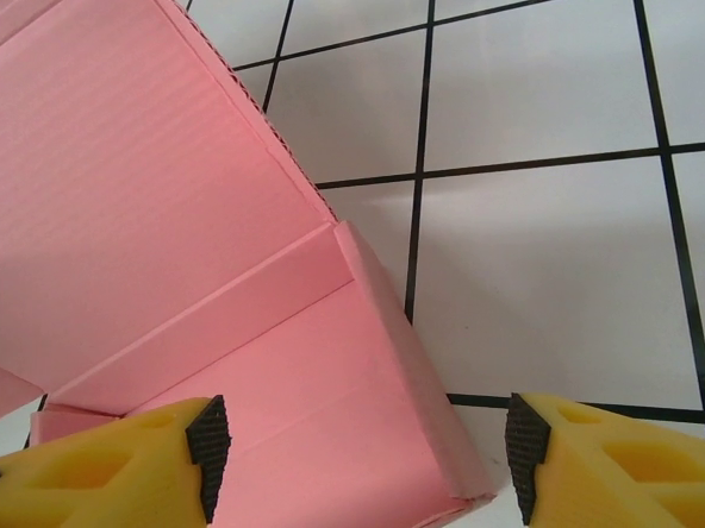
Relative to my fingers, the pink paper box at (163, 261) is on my left.
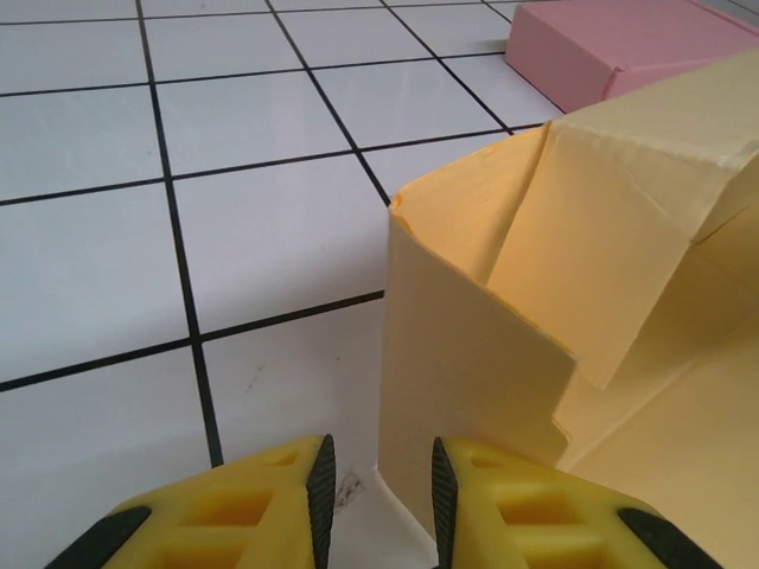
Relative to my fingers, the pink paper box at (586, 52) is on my right.
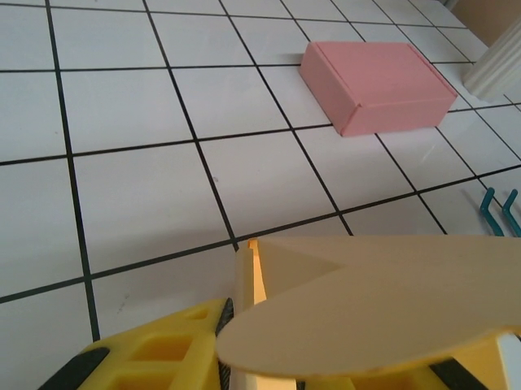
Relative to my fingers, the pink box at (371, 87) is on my right.
